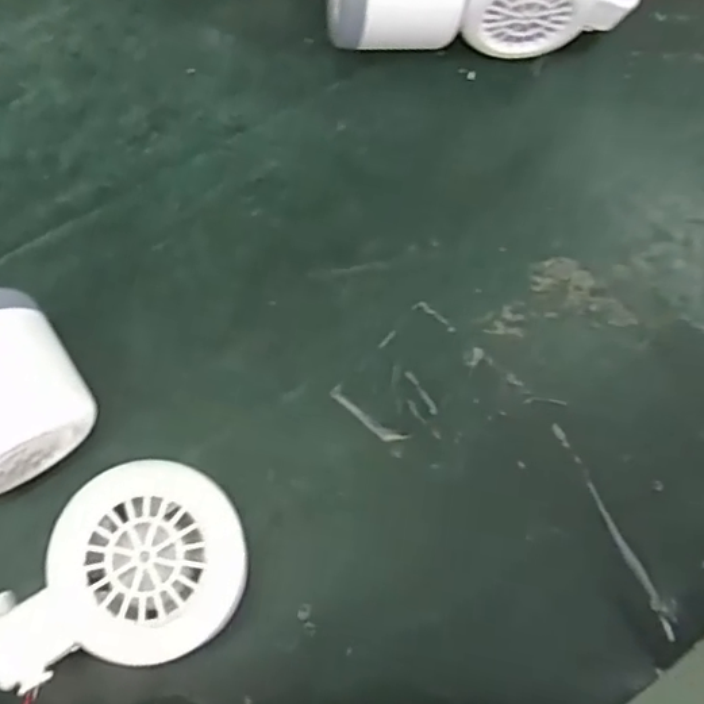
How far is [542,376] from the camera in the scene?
31.2 centimetres

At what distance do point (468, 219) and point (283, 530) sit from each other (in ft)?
0.501

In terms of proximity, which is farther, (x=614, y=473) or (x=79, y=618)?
(x=614, y=473)

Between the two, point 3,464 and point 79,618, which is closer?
point 79,618

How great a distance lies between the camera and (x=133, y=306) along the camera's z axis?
0.984 feet

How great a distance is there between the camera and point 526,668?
270 millimetres

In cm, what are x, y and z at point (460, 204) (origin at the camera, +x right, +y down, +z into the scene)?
(4.7, -6.5, 33.1)

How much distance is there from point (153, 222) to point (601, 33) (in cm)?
23.3

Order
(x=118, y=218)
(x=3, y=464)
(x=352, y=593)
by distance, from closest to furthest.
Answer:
(x=3, y=464) → (x=352, y=593) → (x=118, y=218)

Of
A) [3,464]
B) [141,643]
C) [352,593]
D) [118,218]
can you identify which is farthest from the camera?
[118,218]

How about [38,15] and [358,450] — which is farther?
[38,15]

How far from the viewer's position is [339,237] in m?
0.321

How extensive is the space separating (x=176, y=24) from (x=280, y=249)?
126 mm

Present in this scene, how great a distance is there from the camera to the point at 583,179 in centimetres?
34.0

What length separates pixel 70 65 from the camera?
32.9 centimetres

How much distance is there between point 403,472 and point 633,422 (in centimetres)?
9.4

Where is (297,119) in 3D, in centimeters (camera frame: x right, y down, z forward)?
(-2.5, -10.6, 33.6)

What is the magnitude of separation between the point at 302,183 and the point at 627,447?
0.562 ft

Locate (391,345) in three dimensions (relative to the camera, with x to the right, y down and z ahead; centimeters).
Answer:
(1.6, -0.3, 30.9)

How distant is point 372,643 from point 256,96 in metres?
0.234

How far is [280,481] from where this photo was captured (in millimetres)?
290

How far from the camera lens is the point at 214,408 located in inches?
11.55

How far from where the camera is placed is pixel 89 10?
33.7 cm
